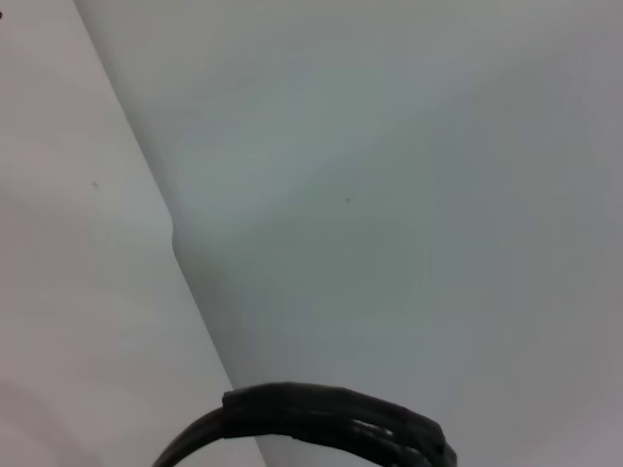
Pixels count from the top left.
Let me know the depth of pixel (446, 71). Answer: 50.9 centimetres
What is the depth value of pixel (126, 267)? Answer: 47.1 centimetres
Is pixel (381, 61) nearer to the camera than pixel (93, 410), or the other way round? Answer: pixel (93, 410)
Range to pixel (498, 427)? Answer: 42.7 centimetres
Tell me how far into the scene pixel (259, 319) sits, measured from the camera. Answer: 52.6 centimetres
